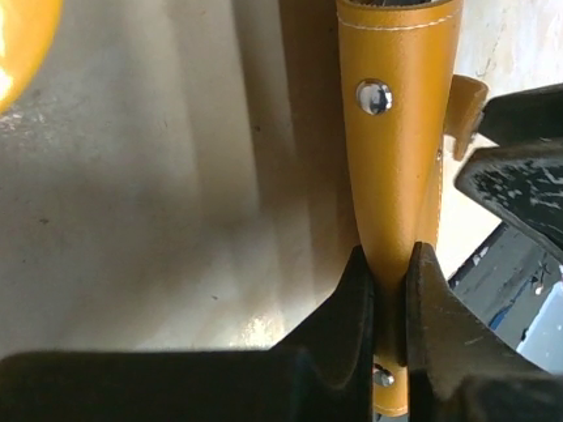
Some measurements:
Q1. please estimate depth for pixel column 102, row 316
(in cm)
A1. 11.4

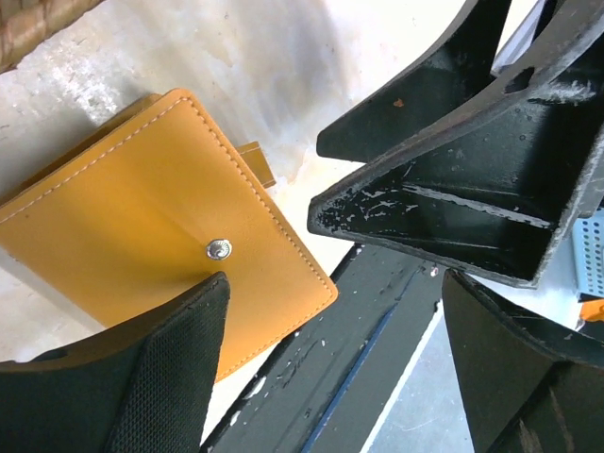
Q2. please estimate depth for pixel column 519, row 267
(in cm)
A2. 13.0

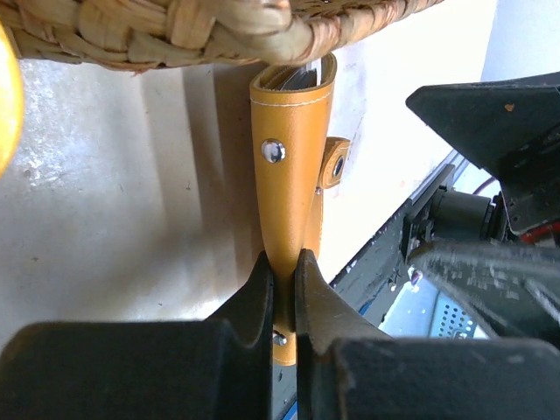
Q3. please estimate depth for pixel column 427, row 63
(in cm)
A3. 32.0

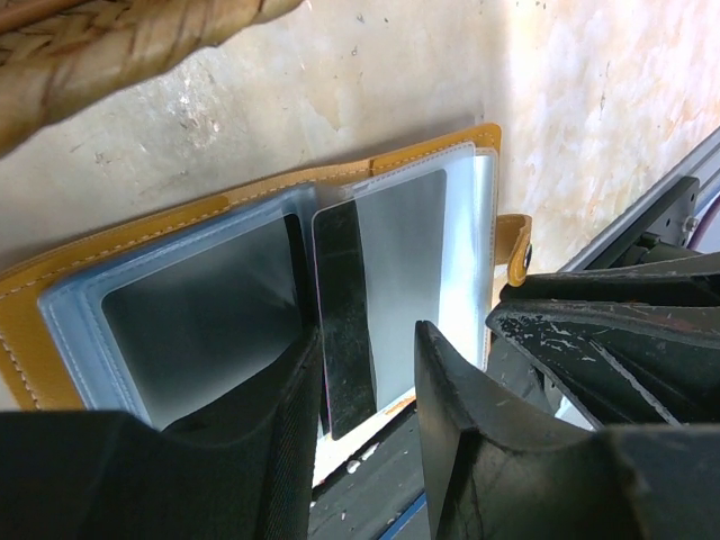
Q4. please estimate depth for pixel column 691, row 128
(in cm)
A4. 33.0

